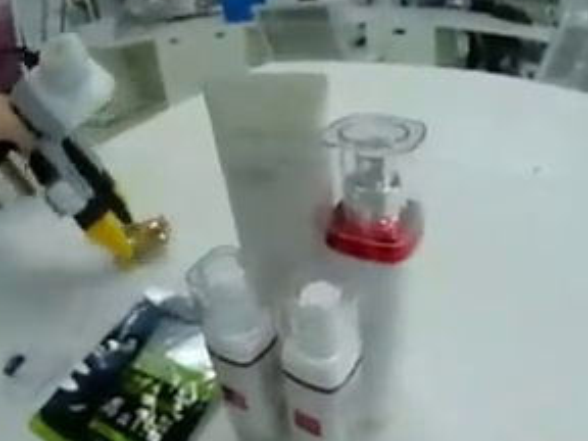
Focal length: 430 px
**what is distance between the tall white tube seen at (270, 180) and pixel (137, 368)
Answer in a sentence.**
The actual distance between the tall white tube seen at (270, 180) and pixel (137, 368) is close to 17.8 cm.

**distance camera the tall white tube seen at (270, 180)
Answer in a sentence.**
As far as I can tell, the tall white tube seen at (270, 180) is 19.2 cm from the camera.

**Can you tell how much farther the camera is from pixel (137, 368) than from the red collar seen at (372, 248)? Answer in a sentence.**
The offset in depth of pixel (137, 368) relative to the red collar seen at (372, 248) is 10.7 cm.

